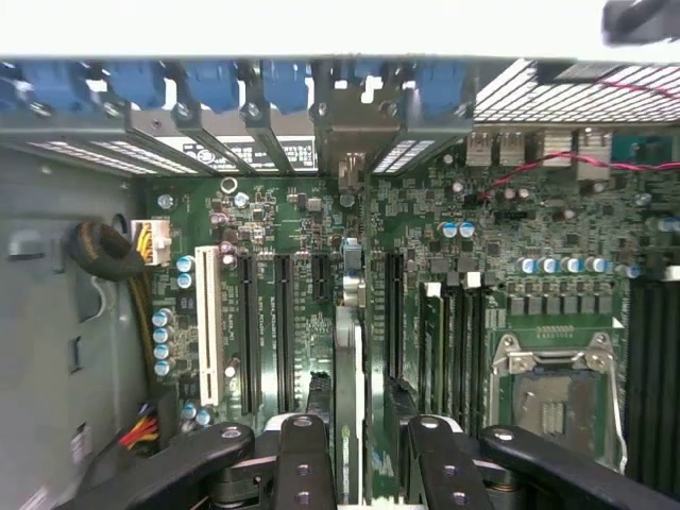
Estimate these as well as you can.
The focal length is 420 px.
The CPU socket at (x=554, y=388) is at a depth of 24.3 cm.
distance from the CPU socket at (x=554, y=388) to pixel (x=568, y=398) is roughly 1.1 cm
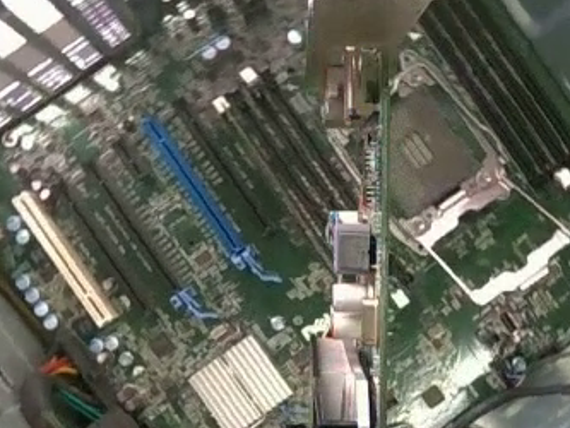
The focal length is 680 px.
The cpu socket at (x=469, y=194) is at a depth of 37.9 cm.
distance from the gpu at (x=350, y=408) to pixel (x=79, y=125) is roughly 30.0 cm
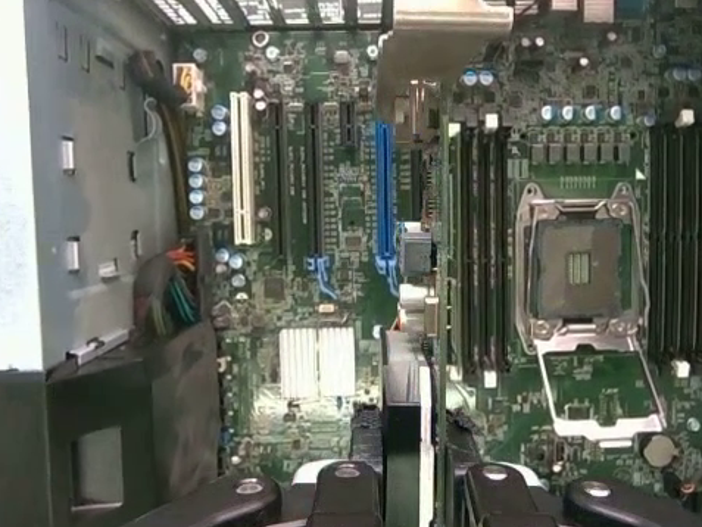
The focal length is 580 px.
The open CPU socket at (x=571, y=262) is at a depth of 34.0 cm.
distance from the motherboard at (x=339, y=256) to the open CPU socket at (x=571, y=262) is roughly 13.9 cm
